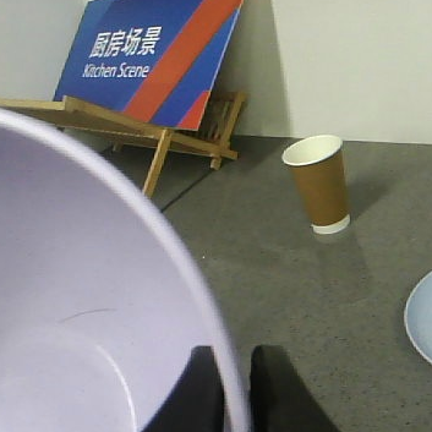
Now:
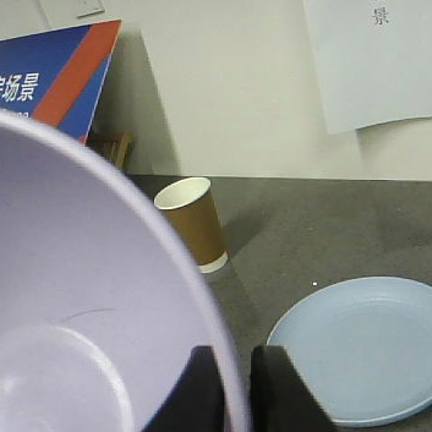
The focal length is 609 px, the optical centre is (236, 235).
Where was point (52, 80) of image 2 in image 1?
[174, 33]
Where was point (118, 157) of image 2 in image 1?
[230, 116]
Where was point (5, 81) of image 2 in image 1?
[125, 34]
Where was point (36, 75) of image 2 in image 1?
[158, 28]
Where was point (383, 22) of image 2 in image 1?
out of view
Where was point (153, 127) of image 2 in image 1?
[269, 86]
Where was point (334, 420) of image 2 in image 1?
out of view
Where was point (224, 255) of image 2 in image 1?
[347, 217]
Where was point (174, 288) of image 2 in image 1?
moved
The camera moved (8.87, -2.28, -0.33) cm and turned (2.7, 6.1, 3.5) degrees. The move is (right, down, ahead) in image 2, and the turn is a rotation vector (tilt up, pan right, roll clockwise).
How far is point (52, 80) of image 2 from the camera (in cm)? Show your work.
In image 1: (174, 33)
Lens distortion: small
Corrected for the turn = (174, 33) rotated by (-2.7, -6.1, -3.5) degrees = (97, 67)
Parallax in x = 97 - 52 = 45 px
Pixels from centre = 97 - 236 = -139 px
Depth = (focal length * move right - pixels from centre * move ahead) / parallax = (609 * 8.87 - (-139) * (-0.33)) / 45 = (5401.83 - 45.87) / 45 = 5355.96 / 45 = 119.0 cm
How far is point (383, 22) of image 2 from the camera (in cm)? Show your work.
In image 1: out of view, so can't triangulate
Estimated depth ~ 82.9 cm
